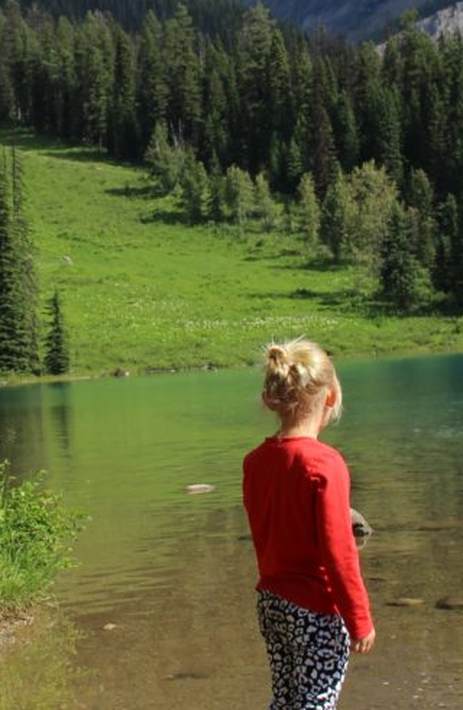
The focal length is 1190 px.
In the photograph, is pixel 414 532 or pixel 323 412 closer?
pixel 323 412

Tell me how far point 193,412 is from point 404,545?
30981 millimetres

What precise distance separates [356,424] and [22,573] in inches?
1069

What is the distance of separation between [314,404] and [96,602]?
8.60 meters

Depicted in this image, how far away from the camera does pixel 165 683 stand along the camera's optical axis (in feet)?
34.3

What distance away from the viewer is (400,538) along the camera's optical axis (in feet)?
60.4

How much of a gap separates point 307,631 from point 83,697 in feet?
12.8

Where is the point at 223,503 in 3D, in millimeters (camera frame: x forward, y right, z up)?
(23160, -153, -2865)

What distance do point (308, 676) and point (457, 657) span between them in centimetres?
472

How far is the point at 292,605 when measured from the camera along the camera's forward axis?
264 inches

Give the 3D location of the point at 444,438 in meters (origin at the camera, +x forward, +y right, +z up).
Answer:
(33.45, 5.97, -2.34)

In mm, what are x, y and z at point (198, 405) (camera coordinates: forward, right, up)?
(52373, -1425, -2201)

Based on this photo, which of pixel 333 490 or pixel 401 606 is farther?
pixel 401 606

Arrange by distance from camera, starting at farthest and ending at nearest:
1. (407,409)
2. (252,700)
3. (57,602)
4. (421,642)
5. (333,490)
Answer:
(407,409) → (57,602) → (421,642) → (252,700) → (333,490)

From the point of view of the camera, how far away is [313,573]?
21.8 feet

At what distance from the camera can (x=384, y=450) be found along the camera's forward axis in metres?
31.6

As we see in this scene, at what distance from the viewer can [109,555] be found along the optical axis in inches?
707

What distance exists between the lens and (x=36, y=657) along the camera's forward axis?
1145cm

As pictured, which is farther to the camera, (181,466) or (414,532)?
(181,466)

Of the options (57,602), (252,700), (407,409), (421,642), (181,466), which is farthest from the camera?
(407,409)

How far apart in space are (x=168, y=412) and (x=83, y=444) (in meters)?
11.8

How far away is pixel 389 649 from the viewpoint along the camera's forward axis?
11.5m

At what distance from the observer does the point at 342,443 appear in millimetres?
34220
